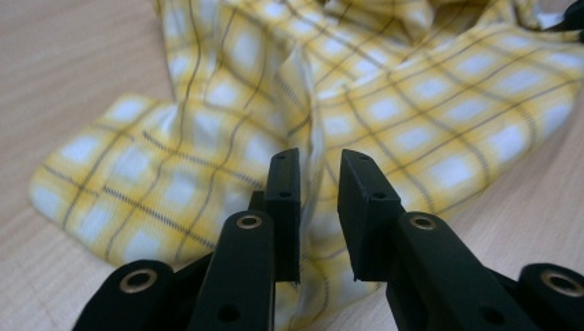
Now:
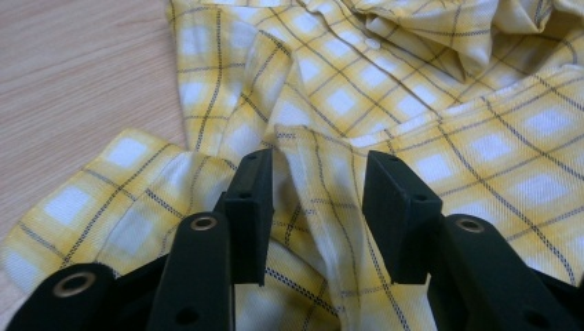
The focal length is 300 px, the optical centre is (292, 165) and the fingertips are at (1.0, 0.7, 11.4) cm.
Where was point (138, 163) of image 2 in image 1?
[135, 115]
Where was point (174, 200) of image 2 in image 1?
[166, 141]
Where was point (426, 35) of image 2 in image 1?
[372, 6]
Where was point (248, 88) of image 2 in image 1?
[220, 53]
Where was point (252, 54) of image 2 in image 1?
[216, 24]
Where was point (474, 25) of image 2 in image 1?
out of view
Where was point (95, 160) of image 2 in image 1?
[100, 117]
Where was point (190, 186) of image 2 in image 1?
[179, 127]
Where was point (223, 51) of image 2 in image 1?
[197, 27]
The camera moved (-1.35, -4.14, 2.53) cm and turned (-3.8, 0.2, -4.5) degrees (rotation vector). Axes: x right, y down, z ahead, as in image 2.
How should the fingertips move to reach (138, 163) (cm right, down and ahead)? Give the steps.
Match in image 1: (135, 115)
Lens distortion: small
Without the rotation = (135, 115) rotated by (3.8, -0.2, 4.5) degrees = (137, 82)
Shift in y = 82 - 163 = -81 px
Pixels from centre = 82 - 165 = -83 px
Depth = (focal length · move down - pixels from centre · move ahead) / shift = (300 · (-4.14) - (-83) · 2.53) / (-81) = (-1242 - (-209.99)) / (-81) = -1032.01 / (-81) = 12.7 cm
Right of the camera = (x - centre x) · depth / focal length = (138 - 292) · 12.7 / 300 = -6.5 cm
Down from the camera = (y - centre y) · depth / focal length = (163 - 165) · 12.7 / 300 = -0.1 cm
Offset = (right, down, depth) - fingertips = (-6.5, -0.1, 12.7) - (1.0, 0.7, 11.4) = (-7.5, -0.8, 1.3) cm
Would the fingertips close on that exact spot? no
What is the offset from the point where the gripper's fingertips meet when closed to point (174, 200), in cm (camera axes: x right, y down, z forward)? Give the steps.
Match in image 1: (166, 141)
Lens distortion: small
Without the rotation = (166, 141) rotated by (3.8, -0.2, 4.5) degrees = (167, 111)
Shift in y = 111 - 200 = -89 px
Pixels from centre = 111 - 165 = -54 px
Depth = (focal length · move down - pixels from centre · move ahead) / shift = (300 · (-4.14) - (-54) · 2.53) / (-89) = (-1242 - (-136.62)) / (-89) = -1105.38 / (-89) = 12.4 cm
Right of the camera = (x - centre x) · depth / focal length = (174 - 292) · 12.4 / 300 = -4.9 cm
Down from the camera = (y - centre y) · depth / focal length = (200 - 165) · 12.4 / 300 = 1.4 cm
Offset = (right, down, depth) - fingertips = (-4.9, 1.4, 12.4) - (1.0, 0.7, 11.4) = (-5.9, 0.7, 1.0) cm
Would the fingertips close on that exact spot? no
